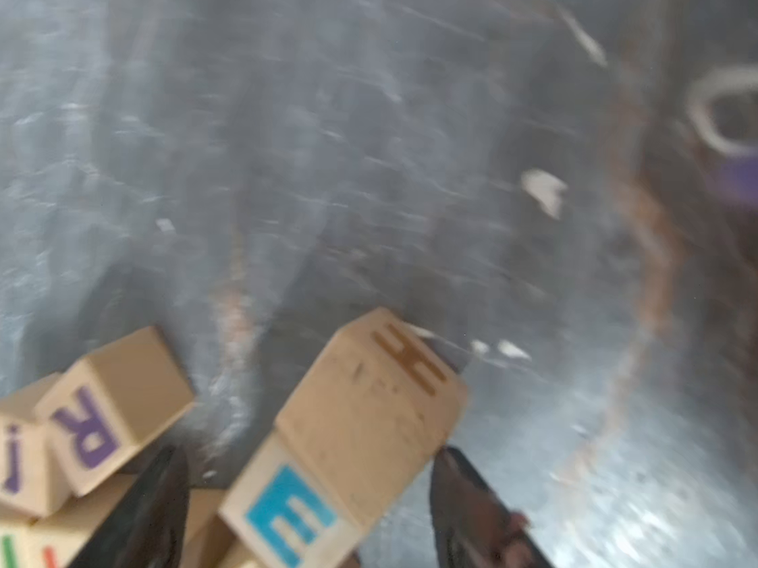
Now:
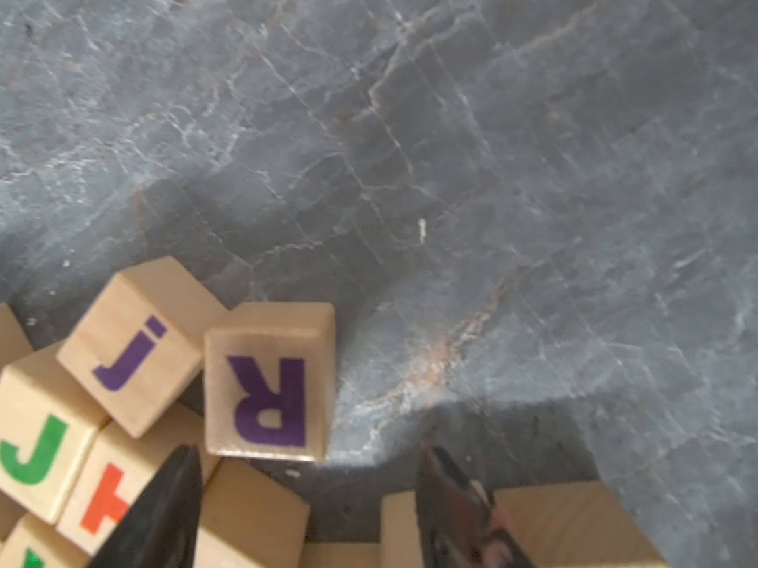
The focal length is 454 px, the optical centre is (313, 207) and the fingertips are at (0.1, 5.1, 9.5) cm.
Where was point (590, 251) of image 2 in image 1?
[265, 142]
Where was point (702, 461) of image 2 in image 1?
[458, 228]
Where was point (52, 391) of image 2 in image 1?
out of view
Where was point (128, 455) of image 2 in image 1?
[51, 532]
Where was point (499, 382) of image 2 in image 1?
[281, 292]
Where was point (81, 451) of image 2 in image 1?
[27, 549]
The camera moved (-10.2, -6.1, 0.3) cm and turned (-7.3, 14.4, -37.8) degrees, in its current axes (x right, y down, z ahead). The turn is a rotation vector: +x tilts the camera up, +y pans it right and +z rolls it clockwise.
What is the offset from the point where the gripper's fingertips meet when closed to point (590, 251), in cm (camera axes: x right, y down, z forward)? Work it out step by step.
Match in image 1: (265, 142)
Lens distortion: small
Without the rotation = (265, 142) rotated by (7.3, -14.4, 37.8) degrees = (224, 26)
Disparity in x = 224 - 590 = -366 px
Pixels from centre = 224 - 313 = -89 px
Depth = (focal length * move right - pixels from centre * move ahead) / disparity = (454 * (-10.2) - (-89) * 0.3) / (-366) = (-4630.8 - (-26.7)) / (-366) = -4604.1 / (-366) = 12.6 cm
Right of the camera = (x - centre x) * depth / focal length = (590 - 313) * 12.6 / 454 = 7.7 cm
Down from the camera = (y - centre y) * depth / focal length = (251 - 207) * 12.6 / 454 = 1.2 cm
Offset = (right, down, depth) - fingertips = (7.7, 1.2, 12.6) - (0.1, 5.1, 9.5) = (7.6, -3.9, 3.1) cm
Between the fingers? no
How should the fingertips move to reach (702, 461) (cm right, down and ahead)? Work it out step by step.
Match in image 1: (458, 228)
Lens distortion: small
Without the rotation = (458, 228) rotated by (7.3, -14.4, 37.8) degrees = (324, 219)
Disparity in x = 324 - 702 = -378 px
Pixels from centre = 324 - 313 = 11 px
Depth = (focal length * move right - pixels from centre * move ahead) / disparity = (454 * (-10.2) - 11 * 0.3) / (-378) = (-4630.8 - 3.3) / (-378) = -4634.1 / (-378) = 12.3 cm
Right of the camera: about 10.6 cm
Down from the camera: about 6.5 cm
Offset = (right, down, depth) - fingertips = (10.6, 6.5, 12.3) - (0.1, 5.1, 9.5) = (10.5, 1.4, 2.8) cm
Between the fingers? no
